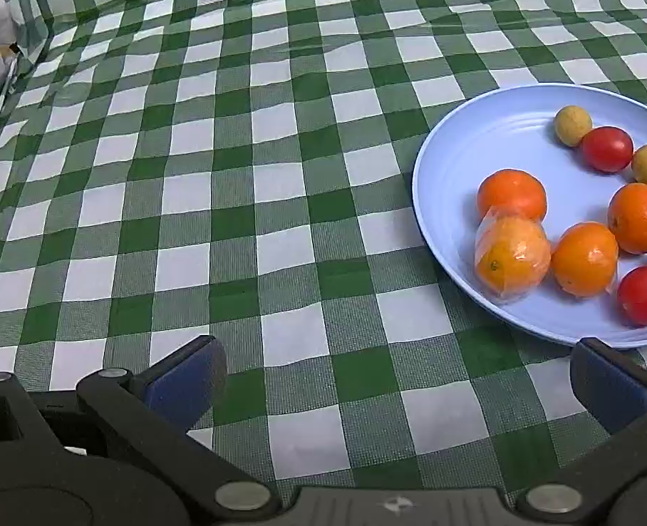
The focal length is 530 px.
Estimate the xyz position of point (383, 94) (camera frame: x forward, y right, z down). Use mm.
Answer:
(375, 43, -124)

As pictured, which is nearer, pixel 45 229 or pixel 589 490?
pixel 589 490

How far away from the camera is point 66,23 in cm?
52.1

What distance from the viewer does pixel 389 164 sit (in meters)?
0.336

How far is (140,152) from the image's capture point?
370mm

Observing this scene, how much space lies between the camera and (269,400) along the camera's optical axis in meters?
0.247

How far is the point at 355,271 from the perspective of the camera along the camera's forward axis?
0.288 m

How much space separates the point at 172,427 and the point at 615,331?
0.760ft

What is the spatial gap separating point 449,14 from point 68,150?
0.352 meters

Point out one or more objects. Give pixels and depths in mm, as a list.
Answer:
- green checked cloth [274,166]: 350 mm
- light blue plate [474,137]: 321 mm

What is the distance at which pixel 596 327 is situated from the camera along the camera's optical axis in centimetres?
24.1

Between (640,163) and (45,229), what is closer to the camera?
(640,163)

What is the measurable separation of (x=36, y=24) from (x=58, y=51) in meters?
0.042

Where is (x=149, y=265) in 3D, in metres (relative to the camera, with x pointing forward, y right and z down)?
(0.308, -0.105, 0.003)

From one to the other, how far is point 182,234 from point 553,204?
22.6 centimetres

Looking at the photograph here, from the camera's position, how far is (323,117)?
371 millimetres

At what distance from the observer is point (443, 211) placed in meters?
0.293

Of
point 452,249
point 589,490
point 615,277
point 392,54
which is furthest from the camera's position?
point 392,54
